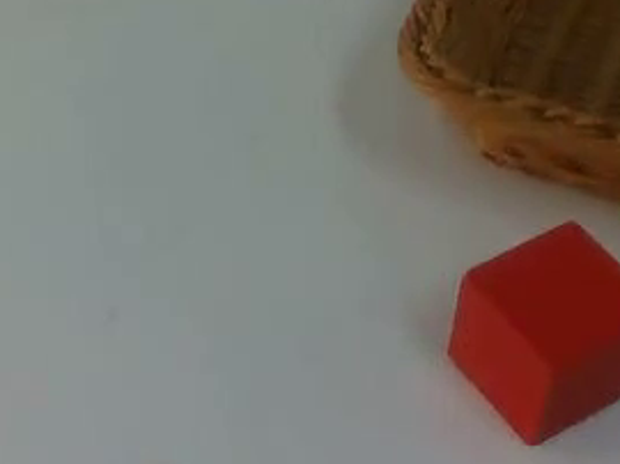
Please report the distance between the lens and the basket at 490,104. Answer: About 20.9 inches.
Which is closer to the camera if you compare point 17,8 and point 63,345? Answer: Point 63,345, it seems.
How far back from the lens is the red cube at 556,331? Answer: Depth: 18.5 inches.
Roughly how far is the red cube at 556,331 from the basket at 490,104 in the actual scene? Answer: That's roughly 4.0 inches.
